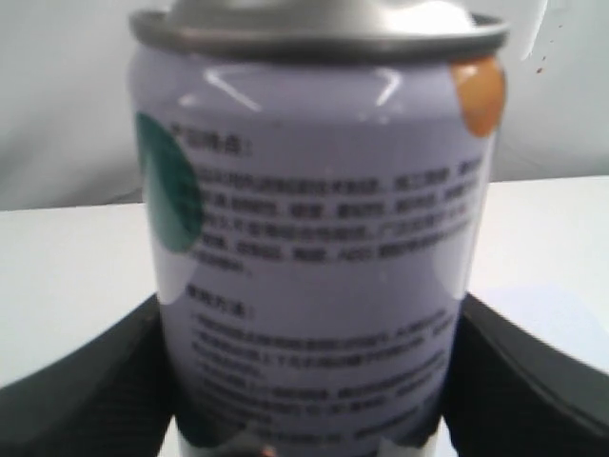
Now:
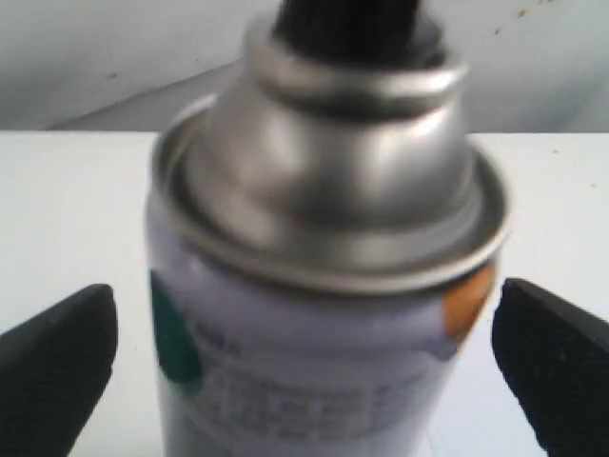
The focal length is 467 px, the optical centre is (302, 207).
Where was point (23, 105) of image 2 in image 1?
[113, 187]
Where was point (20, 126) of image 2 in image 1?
[111, 198]
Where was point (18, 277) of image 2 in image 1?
[136, 292]
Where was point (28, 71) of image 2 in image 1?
[116, 169]
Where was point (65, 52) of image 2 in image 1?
[137, 157]
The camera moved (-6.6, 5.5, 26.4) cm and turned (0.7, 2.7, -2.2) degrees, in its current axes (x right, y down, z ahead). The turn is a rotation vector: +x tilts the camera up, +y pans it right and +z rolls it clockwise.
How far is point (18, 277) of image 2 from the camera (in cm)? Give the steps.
Same point in image 1: (136, 292)
Lens distortion: small
Without the rotation = (136, 292) rotated by (-0.7, -2.7, 2.2) degrees = (107, 293)
Parallax in x = 107 - 18 = 89 px
Pixels from centre = 107 - 302 = -195 px
Depth = (focal length * move right - pixels from centre * move ahead) / parallax = (467 * (-6.6) - (-195) * 26.4) / 89 = (-3082.2 - (-5148)) / 89 = 2065.8 / 89 = 23.2 cm
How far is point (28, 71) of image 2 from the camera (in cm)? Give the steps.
Same point in image 1: (116, 169)
Lens distortion: small
Without the rotation = (116, 169) rotated by (-0.7, -2.7, 2.2) degrees = (92, 166)
Parallax in y = 166 - 71 = 95 px
Pixels from centre = 166 - 207 = -41 px
Depth = (focal length * move down - pixels from centre * move ahead) / parallax = (467 * 5.5 - (-41) * 26.4) / 95 = (2568.5 - (-1082.4)) / 95 = 3650.9 / 95 = 38.4 cm
